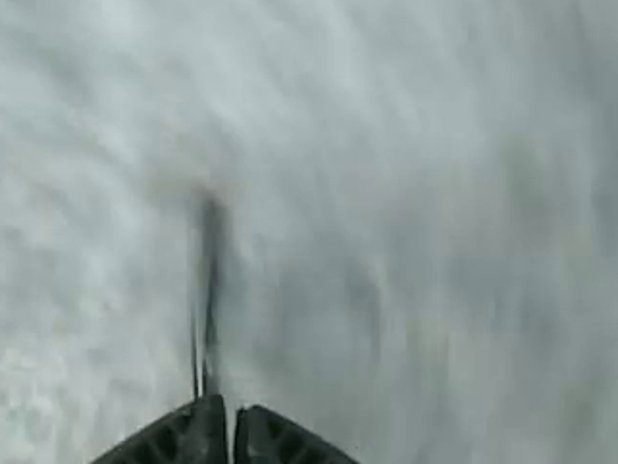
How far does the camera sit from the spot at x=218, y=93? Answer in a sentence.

From where the picture was taken, the spot at x=218, y=93 is about 13.3 centimetres away.

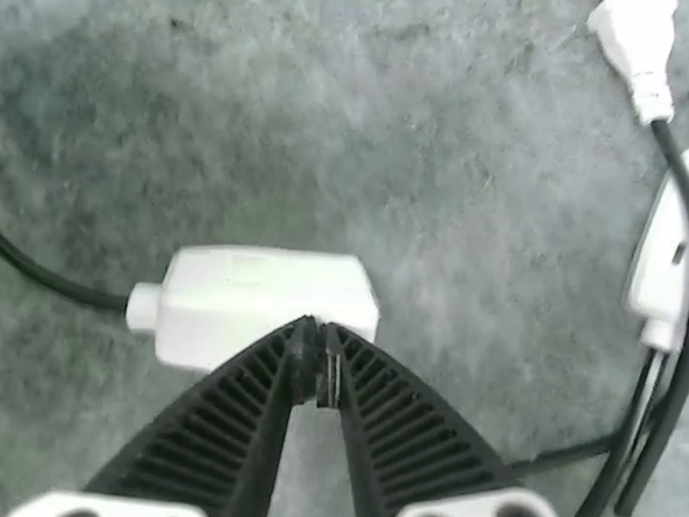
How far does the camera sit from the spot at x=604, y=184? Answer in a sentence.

From where the picture was taken, the spot at x=604, y=184 is about 16.5 centimetres away.

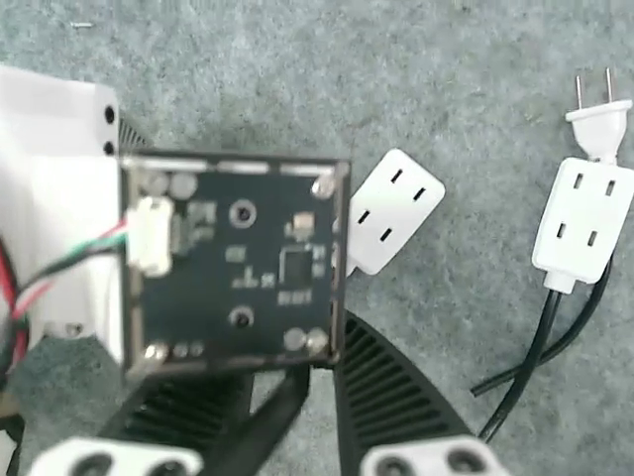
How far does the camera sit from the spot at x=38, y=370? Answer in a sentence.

From where the picture was taken, the spot at x=38, y=370 is about 21.0 centimetres away.

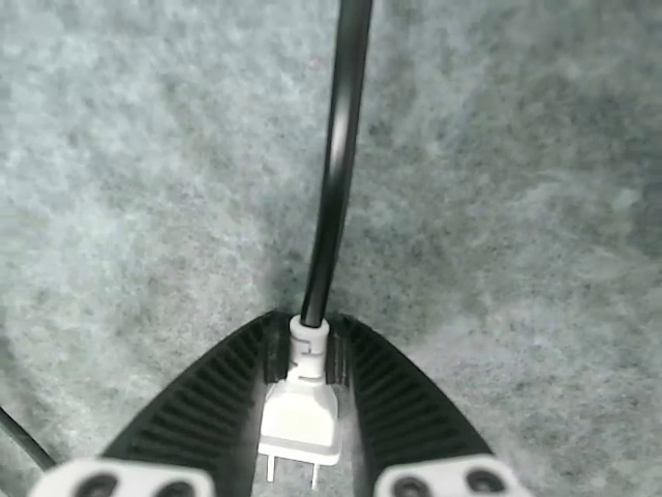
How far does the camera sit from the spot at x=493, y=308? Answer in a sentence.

From where the picture was taken, the spot at x=493, y=308 is about 12.1 centimetres away.

